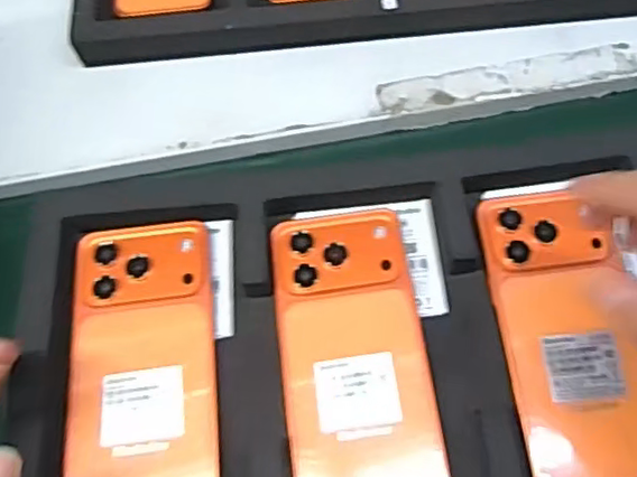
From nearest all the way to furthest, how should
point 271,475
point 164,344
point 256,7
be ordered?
point 271,475, point 164,344, point 256,7

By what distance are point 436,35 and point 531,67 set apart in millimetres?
78

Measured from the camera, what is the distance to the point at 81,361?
387mm

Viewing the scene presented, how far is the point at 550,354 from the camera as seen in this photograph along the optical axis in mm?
372

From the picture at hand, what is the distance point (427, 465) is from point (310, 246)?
0.133 metres

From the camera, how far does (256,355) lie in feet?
1.277

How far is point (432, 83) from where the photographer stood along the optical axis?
515 mm

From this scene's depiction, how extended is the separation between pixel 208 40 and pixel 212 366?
256 millimetres

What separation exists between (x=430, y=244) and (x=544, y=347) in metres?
0.086

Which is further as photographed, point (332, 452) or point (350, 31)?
point (350, 31)

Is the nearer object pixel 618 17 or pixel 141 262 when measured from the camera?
pixel 141 262

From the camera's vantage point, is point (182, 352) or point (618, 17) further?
point (618, 17)

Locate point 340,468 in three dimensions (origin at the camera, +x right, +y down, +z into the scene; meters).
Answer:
(0.012, 0.115, 0.357)

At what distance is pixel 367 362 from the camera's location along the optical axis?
37.6 centimetres

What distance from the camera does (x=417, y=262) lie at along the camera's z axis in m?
0.407

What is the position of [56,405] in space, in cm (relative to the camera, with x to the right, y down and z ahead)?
(-13.5, 8.6, 37.3)

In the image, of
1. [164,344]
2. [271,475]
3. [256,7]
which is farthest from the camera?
[256,7]

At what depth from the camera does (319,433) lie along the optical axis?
0.364 metres

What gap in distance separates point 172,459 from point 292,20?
0.317m

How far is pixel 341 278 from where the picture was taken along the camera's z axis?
39.4 cm

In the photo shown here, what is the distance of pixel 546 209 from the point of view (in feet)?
1.295

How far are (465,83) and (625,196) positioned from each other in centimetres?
24.6

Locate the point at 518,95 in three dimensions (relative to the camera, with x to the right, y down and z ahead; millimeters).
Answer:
(151, -108, 510)
